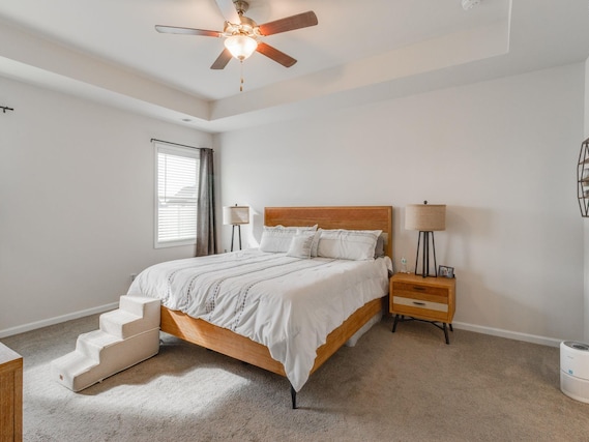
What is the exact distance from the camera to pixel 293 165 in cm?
468

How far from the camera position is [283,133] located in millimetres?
4759

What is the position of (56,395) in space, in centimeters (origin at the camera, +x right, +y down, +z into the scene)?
(-169, 124, 217)

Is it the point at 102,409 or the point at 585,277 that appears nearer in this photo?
the point at 102,409

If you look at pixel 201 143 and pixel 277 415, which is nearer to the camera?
pixel 277 415

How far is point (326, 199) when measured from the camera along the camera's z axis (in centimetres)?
439

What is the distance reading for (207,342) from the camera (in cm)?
253

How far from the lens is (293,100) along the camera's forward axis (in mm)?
3877

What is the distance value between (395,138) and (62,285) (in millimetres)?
4367

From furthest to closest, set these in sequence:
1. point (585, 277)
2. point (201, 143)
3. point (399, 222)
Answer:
point (201, 143), point (399, 222), point (585, 277)

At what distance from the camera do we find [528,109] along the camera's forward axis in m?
3.12

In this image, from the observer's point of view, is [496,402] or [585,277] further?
[585,277]

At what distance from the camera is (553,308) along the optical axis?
3.03 metres

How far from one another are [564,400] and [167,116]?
5.18m

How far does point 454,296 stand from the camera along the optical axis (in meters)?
3.40

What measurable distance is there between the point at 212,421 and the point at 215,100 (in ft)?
13.5

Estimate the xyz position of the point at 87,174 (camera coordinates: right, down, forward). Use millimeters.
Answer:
(-2594, -583, 3834)

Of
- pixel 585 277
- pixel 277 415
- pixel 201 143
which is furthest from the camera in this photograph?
pixel 201 143

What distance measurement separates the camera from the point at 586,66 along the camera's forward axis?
2.86 metres

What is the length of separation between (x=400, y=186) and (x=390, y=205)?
0.83ft

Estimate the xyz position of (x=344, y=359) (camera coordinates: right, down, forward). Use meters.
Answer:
(0.43, 1.21, 2.71)

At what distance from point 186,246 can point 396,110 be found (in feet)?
12.5

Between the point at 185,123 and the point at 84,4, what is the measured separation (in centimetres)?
243
